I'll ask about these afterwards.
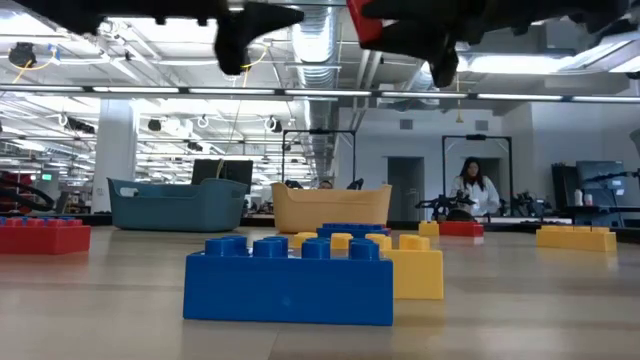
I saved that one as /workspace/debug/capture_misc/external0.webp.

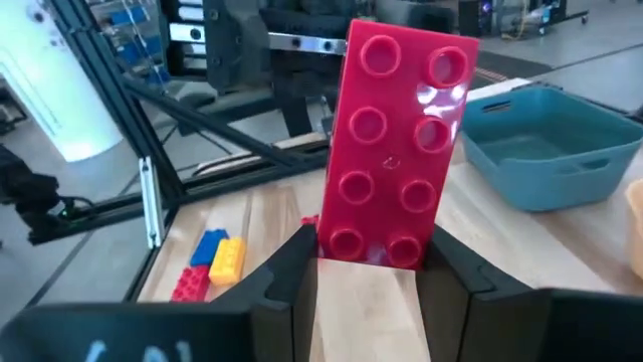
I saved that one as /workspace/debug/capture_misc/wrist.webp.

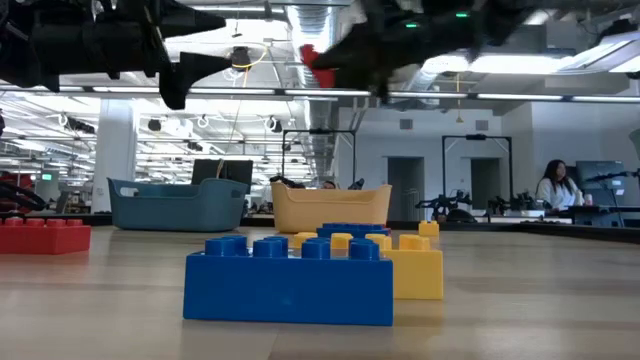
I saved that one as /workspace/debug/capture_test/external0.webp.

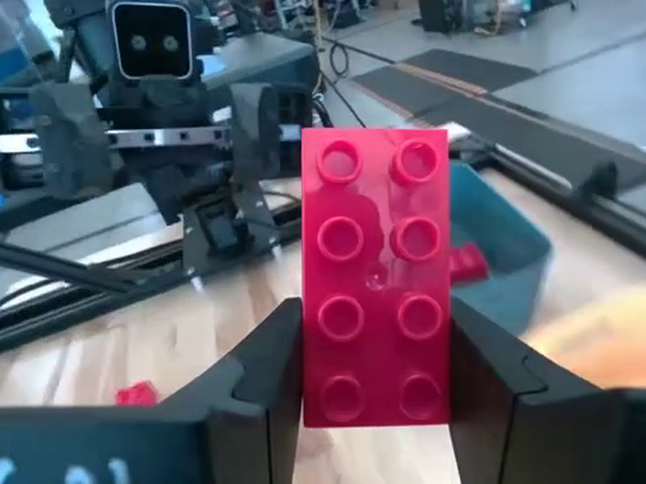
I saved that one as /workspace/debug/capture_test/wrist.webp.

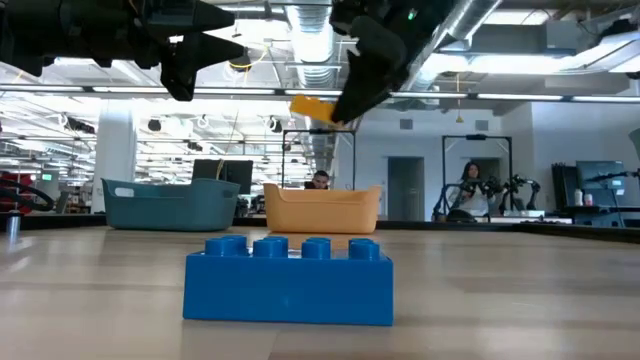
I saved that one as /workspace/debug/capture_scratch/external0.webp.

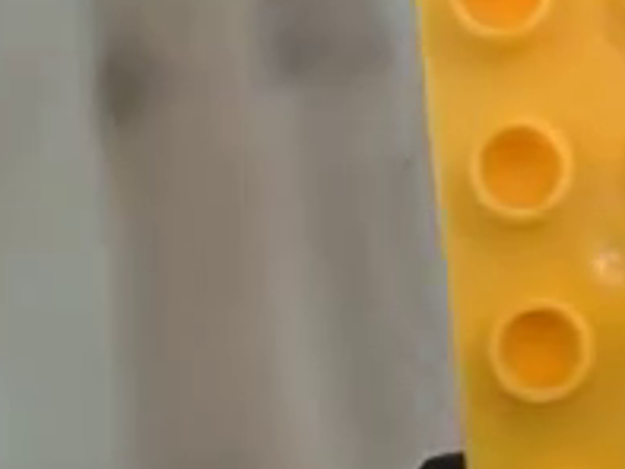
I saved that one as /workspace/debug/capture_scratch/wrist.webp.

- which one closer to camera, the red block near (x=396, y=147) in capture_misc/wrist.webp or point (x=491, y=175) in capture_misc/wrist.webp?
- The red block near (x=396, y=147) in capture_misc/wrist.webp.
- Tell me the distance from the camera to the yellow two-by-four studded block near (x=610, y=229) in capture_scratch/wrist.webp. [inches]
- About 3.5 in.
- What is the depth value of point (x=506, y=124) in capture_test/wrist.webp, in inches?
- About 103.1 in.
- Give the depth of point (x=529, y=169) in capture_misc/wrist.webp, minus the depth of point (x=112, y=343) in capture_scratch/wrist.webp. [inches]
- 3.5 in.
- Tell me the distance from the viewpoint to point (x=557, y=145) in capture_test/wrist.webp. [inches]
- About 89.6 in.
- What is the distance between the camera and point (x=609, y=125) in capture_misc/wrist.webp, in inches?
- About 14.7 in.
